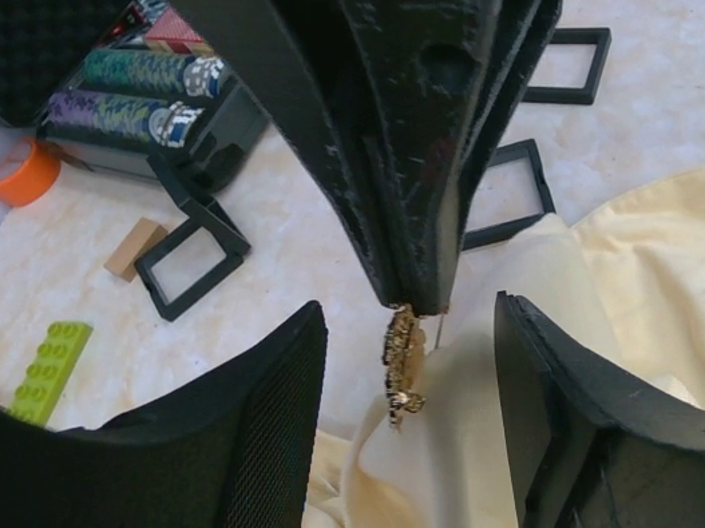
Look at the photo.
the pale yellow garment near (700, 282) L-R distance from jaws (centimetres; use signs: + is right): 14.7
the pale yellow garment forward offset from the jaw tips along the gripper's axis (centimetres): 9.3
